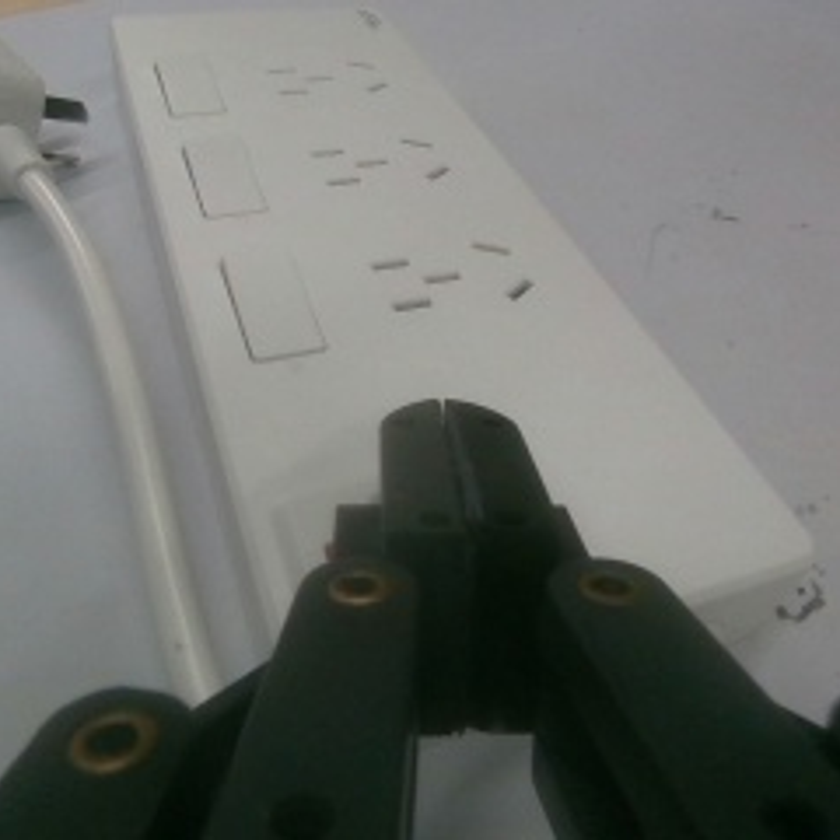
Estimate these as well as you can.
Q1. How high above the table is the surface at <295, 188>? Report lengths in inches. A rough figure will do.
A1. 1 inch

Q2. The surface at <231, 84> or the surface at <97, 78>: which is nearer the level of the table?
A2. the surface at <97, 78>

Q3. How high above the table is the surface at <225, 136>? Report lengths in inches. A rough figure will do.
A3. 1 inch

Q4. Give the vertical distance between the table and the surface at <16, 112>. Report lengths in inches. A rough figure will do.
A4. 1 inch

